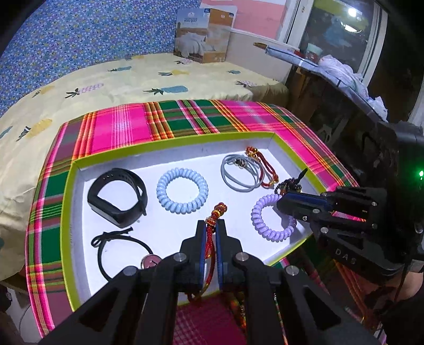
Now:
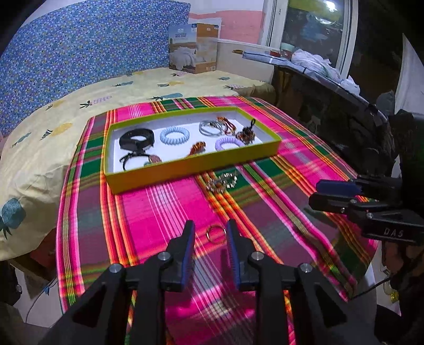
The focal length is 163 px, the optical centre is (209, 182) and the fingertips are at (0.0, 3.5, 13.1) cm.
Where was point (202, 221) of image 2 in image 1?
out of view
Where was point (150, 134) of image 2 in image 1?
[140, 190]
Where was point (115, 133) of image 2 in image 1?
[82, 176]
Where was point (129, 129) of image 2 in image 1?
[105, 168]
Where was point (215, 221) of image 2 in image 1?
out of view
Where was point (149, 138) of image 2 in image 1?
[139, 200]
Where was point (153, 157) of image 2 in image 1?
[148, 258]
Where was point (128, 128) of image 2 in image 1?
[104, 166]
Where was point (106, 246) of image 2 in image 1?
out of view
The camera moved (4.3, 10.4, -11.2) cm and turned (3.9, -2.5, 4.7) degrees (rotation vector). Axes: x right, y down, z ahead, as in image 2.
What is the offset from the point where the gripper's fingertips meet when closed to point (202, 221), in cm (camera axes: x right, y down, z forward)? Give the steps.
In image 1: out of view, so can't triangulate
Depth by eye ~ 17.4 cm
Right of the camera = (x - centre x) * depth / focal length = (202 - 209) * 17.4 / 163 = -0.7 cm
Down from the camera = (y - centre y) * depth / focal length = (221 - 182) * 17.4 / 163 = 4.2 cm
From the fingertips = (right, down, depth) - fingertips = (-0.7, 4.2, 17.4) - (0.0, 3.5, 13.1) = (-0.7, 0.7, 4.3) cm
Would closing now pinch that exact spot? no
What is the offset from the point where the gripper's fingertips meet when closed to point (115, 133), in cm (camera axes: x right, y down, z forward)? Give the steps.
In image 1: (82, 176)
Lens distortion: too large to triangulate
Depth by eye ~ 26.0 cm
Right of the camera ~ -17.8 cm
Down from the camera ~ -9.1 cm
From the fingertips = (right, down, depth) - fingertips = (-17.8, -9.1, 26.0) - (0.0, 3.5, 13.1) = (-17.8, -12.6, 12.9) cm
Would closing now pinch that exact spot? no
